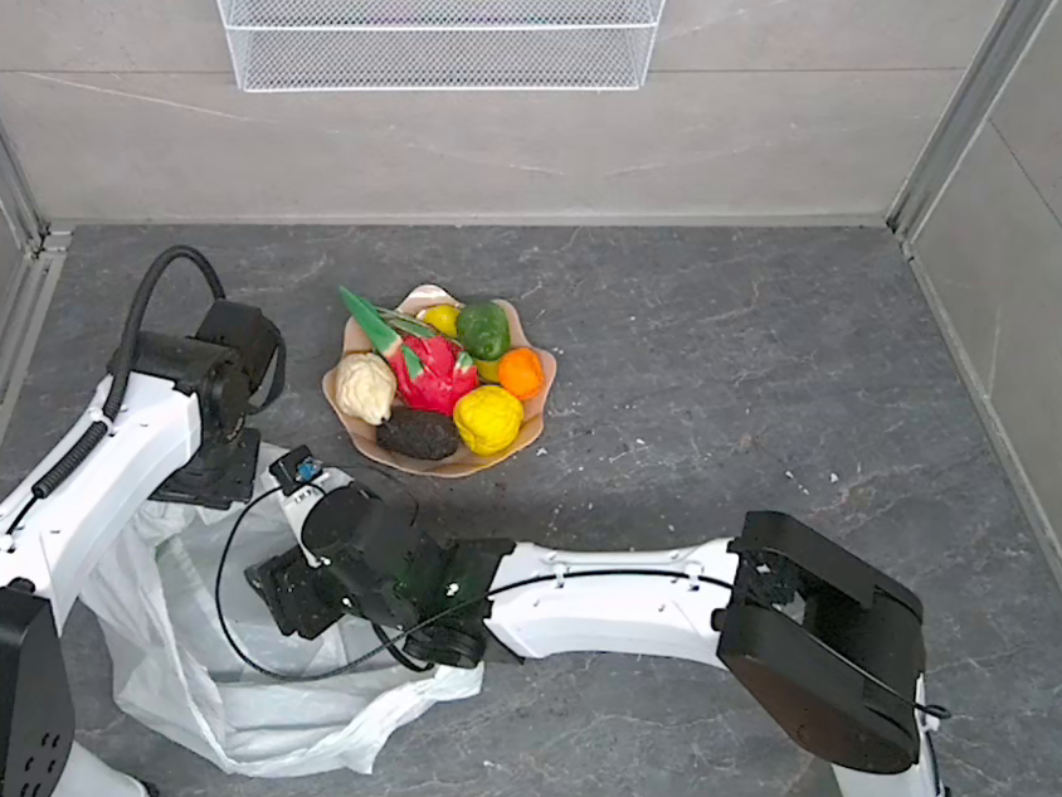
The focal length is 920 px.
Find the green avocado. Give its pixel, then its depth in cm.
(485, 322), 98.8 cm
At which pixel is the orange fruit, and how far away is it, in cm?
(522, 369), 97.1 cm
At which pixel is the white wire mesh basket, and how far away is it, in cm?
(296, 22), 95.2 cm
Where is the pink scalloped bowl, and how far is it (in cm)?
(433, 295), 106.7 cm
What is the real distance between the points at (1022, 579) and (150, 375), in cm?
87.4
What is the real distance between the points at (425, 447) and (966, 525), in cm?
57.0
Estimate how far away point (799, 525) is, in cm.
52.0
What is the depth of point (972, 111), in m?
1.089
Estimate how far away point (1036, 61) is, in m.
1.028
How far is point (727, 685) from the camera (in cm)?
85.6
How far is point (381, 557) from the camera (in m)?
0.644
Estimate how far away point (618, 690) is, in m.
0.851
